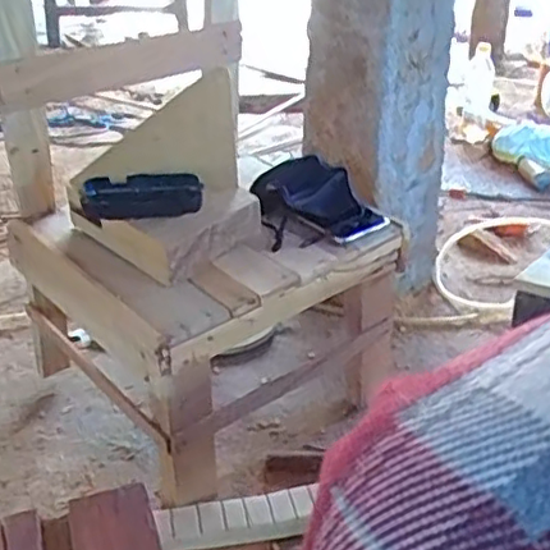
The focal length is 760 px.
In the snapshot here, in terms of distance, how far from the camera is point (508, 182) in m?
1.575

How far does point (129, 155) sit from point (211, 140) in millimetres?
84

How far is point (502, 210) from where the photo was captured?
4.706 feet

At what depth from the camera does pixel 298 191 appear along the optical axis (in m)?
0.820

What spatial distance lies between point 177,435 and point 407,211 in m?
0.517

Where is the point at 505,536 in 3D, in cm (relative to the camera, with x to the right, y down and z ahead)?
(3.6, 4.1, 11.8)

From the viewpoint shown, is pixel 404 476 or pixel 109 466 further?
pixel 109 466

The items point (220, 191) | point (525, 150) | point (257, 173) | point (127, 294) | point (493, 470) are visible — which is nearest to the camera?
point (493, 470)

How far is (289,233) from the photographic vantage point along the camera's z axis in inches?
30.95

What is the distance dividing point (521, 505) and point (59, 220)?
0.765 m

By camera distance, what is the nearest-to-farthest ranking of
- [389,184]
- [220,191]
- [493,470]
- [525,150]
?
[493,470]
[220,191]
[389,184]
[525,150]

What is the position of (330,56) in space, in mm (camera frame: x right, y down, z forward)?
(75, -296, 1013)

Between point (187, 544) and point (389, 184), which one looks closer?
point (187, 544)

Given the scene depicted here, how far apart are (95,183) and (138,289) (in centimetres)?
11.9

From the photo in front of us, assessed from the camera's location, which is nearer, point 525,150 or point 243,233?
point 243,233

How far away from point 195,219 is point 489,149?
1.225 meters

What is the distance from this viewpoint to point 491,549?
0.118 m

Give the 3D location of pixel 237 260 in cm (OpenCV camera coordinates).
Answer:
(-3.7, -1.5, 75.1)

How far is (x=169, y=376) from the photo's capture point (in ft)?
2.182

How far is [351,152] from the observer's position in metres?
1.023

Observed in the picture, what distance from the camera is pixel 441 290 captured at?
45.04 inches

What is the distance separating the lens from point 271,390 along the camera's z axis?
0.780 m
